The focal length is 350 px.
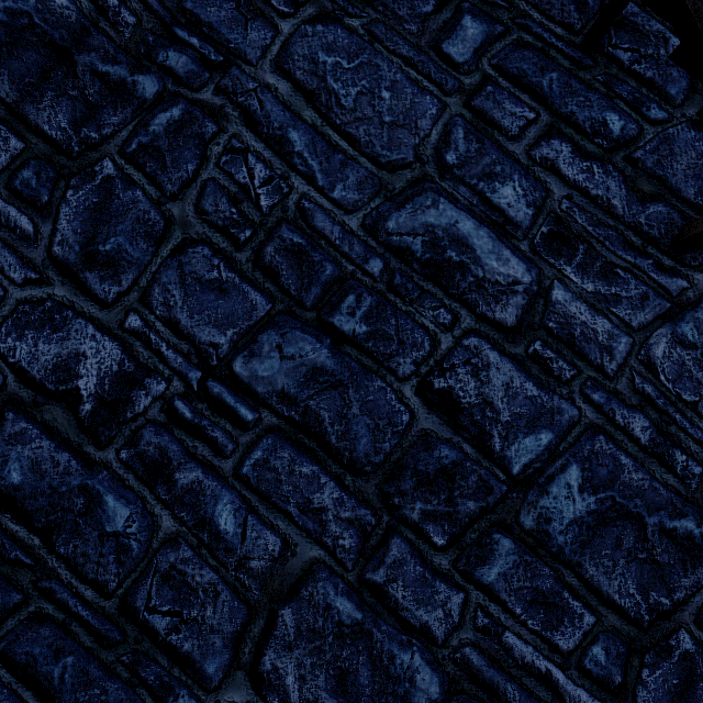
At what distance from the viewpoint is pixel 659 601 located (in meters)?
2.12

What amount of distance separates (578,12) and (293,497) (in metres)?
3.78

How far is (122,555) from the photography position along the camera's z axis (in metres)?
2.17

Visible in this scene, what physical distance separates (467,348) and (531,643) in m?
1.80

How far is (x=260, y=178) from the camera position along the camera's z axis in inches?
92.5

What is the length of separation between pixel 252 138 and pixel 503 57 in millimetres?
1804

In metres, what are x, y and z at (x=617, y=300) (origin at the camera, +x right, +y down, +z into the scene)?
(1.72, -0.33, 2.26)

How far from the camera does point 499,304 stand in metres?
2.27

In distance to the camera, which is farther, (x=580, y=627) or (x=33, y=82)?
(x=33, y=82)

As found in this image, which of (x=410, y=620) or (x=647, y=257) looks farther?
(x=647, y=257)

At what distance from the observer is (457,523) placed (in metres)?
2.16

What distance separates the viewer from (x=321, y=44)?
2.42 meters

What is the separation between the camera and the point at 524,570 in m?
2.14

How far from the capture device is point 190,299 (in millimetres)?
2289

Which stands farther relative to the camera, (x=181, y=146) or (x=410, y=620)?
(x=181, y=146)

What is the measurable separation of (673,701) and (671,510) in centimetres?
110

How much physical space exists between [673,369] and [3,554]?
4.34 meters

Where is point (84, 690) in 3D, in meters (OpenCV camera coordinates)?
(-1.60, 2.03, 2.11)

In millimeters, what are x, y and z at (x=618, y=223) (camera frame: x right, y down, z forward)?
(1754, -839, 2305)

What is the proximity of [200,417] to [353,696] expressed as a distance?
1902 mm

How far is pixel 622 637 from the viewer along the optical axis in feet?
6.90
